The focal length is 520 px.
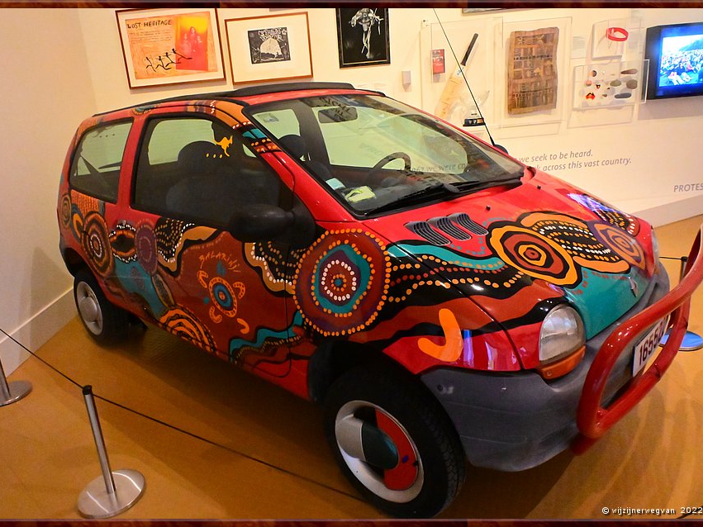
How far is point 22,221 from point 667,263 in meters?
3.62

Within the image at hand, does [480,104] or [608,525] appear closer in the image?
[608,525]

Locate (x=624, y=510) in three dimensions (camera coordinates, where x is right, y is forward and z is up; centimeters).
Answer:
(82, 158, -74)

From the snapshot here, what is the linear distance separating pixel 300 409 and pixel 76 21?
2451mm

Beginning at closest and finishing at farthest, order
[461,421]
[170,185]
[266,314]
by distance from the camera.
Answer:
[461,421]
[266,314]
[170,185]

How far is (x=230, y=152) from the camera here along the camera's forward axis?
1.89 m

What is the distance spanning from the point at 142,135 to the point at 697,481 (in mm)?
2398

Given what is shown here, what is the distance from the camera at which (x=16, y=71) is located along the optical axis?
269cm

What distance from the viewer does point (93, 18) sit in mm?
3241

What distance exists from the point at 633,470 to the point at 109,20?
3.33 metres

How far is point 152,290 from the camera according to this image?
2.15 metres

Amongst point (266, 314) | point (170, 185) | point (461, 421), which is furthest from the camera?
point (170, 185)

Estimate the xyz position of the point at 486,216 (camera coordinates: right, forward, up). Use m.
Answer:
(0.42, 1.62, 0.14)

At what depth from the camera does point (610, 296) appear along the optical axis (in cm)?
147

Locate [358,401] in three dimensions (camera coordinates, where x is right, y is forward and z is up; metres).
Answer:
(0.02, 1.55, -0.41)

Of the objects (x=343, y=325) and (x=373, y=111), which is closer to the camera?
(x=343, y=325)

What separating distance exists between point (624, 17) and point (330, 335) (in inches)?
115

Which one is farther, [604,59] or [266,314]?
[604,59]

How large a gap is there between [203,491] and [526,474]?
110 cm

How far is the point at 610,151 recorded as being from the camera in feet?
11.4

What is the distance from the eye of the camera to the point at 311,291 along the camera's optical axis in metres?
1.55

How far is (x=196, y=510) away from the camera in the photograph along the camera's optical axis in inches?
67.8

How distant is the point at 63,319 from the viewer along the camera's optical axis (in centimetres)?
315
